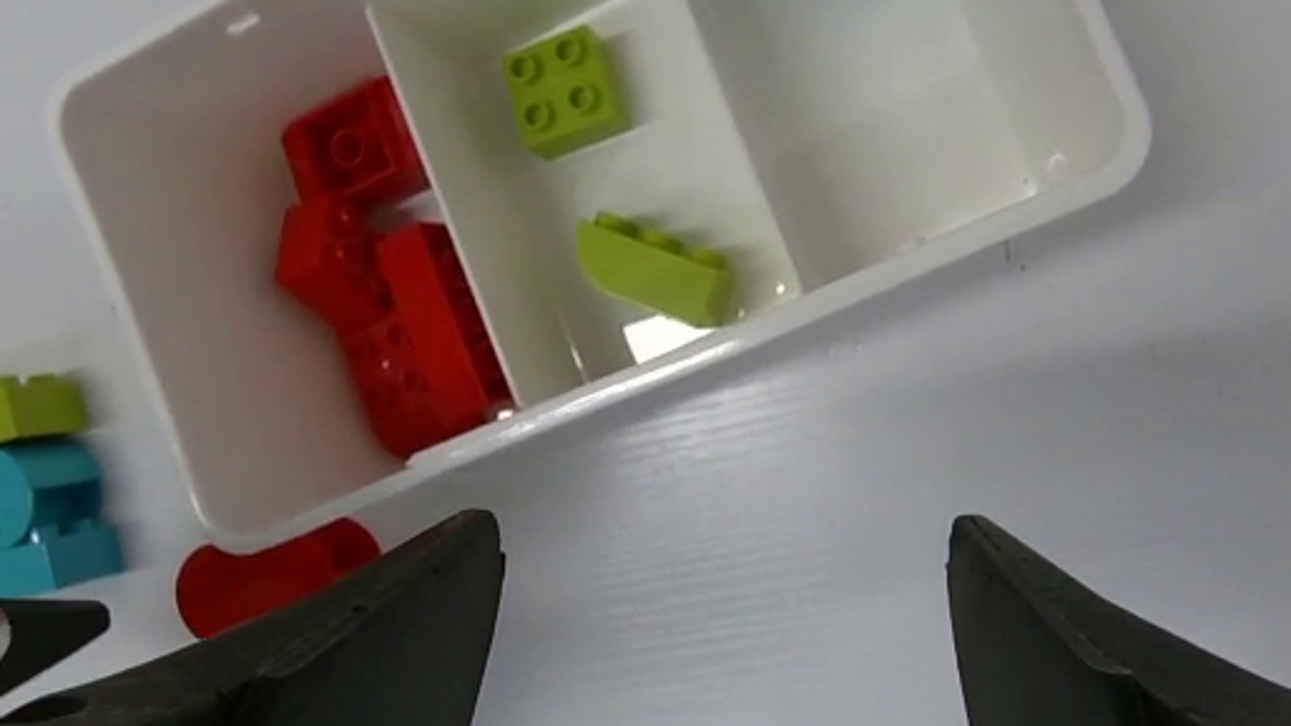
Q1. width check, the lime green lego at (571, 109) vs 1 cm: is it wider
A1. Yes

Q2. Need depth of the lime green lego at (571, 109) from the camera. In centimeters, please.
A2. About 31.4 cm

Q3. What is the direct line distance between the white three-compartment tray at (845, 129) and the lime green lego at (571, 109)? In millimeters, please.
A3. About 89 mm

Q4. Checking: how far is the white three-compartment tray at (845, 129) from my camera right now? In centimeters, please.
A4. About 32.2 cm

